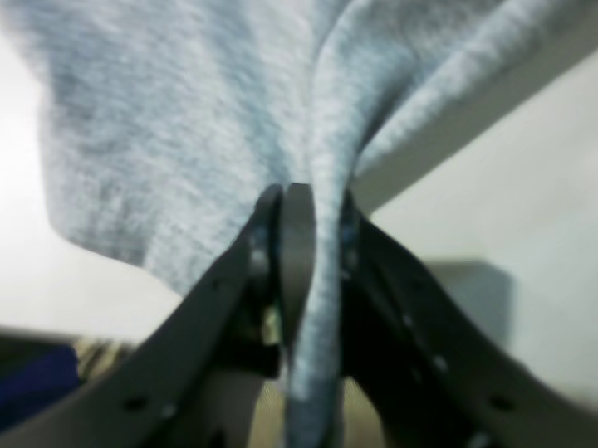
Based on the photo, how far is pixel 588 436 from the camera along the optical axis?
0.049m

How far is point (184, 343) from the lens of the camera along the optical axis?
0.232 feet

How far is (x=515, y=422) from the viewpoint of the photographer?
2.02 inches

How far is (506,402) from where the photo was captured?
0.055 metres

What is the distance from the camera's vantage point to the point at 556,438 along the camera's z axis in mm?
49

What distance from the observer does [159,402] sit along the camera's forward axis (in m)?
0.059
